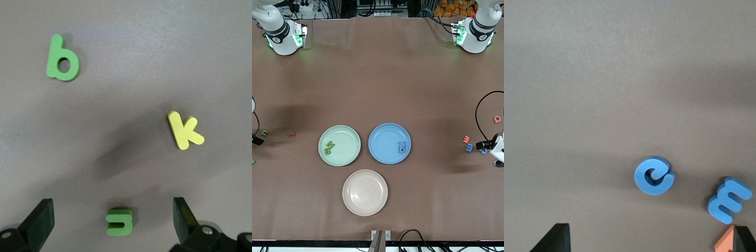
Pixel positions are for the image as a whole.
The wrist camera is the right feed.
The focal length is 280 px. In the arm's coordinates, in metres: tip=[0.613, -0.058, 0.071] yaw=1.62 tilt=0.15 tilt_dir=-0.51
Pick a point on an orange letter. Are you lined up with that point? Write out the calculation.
Orange letter: pixel (725, 244)
Spot straight below the gripper: (663, 189)
Error right in the image ~ 0.053 m
Error up in the image ~ -0.051 m
Image right, in the arm's axes = (cos(yaw), sin(yaw)) = (cos(1.62), sin(1.62)) = (-0.049, 0.999)
Image up, in the arm's axes = (-sin(yaw), cos(yaw)) = (-0.999, -0.049)
Move = error right * image right + error up * image up = 0.053 * (-0.049, 0.999) + (-0.051) * (-0.999, -0.049) = (0.048, 0.055) m
Target = tip + move = (0.613, -0.058) + (0.048, 0.055) = (0.661, -0.003) m
Length of the move = sqrt(0.048**2 + 0.055**2) = 0.073 m
Lined up (within 0.02 m)? 0.073 >= 0.02, so no
